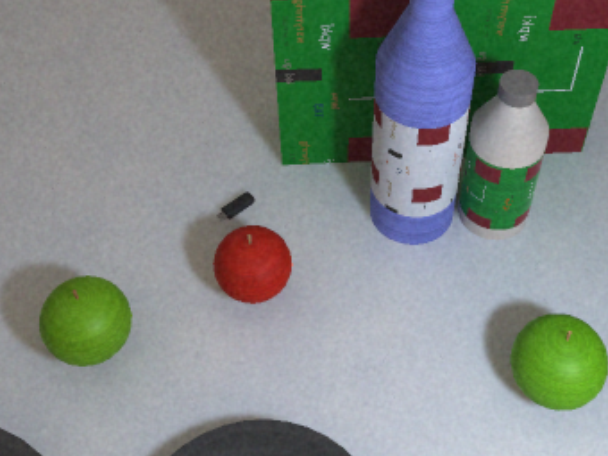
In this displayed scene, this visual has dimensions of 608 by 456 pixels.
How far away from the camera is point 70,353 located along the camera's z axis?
70.6 cm

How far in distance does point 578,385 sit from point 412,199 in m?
0.198

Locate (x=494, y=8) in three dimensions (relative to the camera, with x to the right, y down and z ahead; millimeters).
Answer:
(154, -178, 720)

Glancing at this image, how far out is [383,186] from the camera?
2.508ft

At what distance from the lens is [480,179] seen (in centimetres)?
75.6

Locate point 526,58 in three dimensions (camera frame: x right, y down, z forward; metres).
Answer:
(0.191, -0.145, 0.765)

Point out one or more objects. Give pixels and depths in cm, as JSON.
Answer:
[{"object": "box", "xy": [499, 15], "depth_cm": 72.6}]

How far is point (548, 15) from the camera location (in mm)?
728

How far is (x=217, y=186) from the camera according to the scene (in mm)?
854

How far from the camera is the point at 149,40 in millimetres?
981

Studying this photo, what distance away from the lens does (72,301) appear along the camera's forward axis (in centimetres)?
70.6

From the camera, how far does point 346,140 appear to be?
33.13 inches

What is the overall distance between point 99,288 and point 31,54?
0.370 metres
